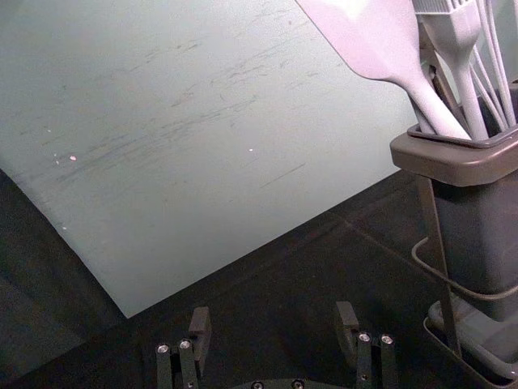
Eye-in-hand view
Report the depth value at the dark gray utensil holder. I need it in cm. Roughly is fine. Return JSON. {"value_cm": 18}
